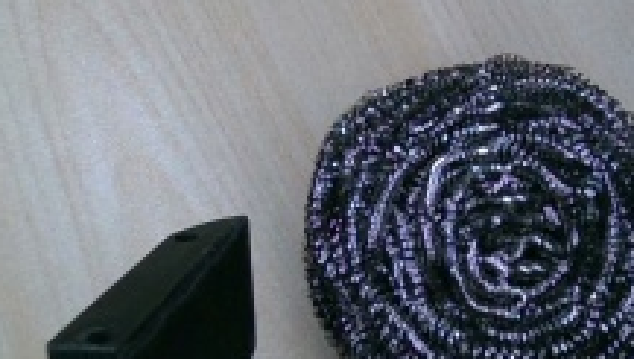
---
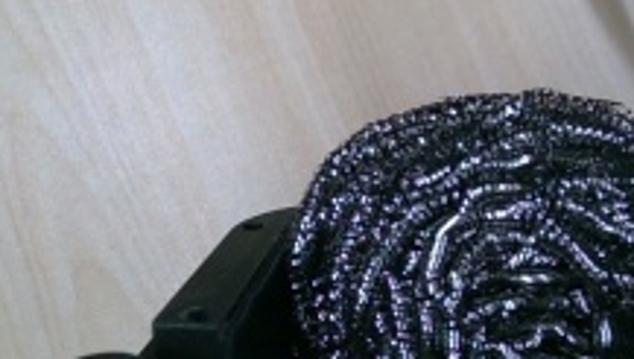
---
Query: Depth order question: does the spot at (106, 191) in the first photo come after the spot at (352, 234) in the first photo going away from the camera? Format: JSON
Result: {"value": true}
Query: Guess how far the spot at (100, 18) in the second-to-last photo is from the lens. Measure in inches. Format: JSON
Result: {"value_in": 5.9}
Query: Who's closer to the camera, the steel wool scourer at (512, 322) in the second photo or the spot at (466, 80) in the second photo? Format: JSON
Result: {"value": "steel wool scourer at (512, 322) in the second photo"}
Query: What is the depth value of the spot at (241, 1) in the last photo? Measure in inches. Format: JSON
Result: {"value_in": 6.9}
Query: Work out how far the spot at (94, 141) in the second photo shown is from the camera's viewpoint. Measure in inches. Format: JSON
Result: {"value_in": 7.1}
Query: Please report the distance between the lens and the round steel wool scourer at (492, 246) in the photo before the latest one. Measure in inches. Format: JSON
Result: {"value_in": 3.4}
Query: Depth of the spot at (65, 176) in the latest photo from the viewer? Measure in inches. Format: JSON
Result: {"value_in": 7.1}
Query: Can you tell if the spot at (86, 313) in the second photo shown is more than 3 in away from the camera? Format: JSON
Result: {"value": true}
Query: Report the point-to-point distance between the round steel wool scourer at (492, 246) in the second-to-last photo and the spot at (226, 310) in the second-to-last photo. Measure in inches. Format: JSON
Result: {"value_in": 1.5}
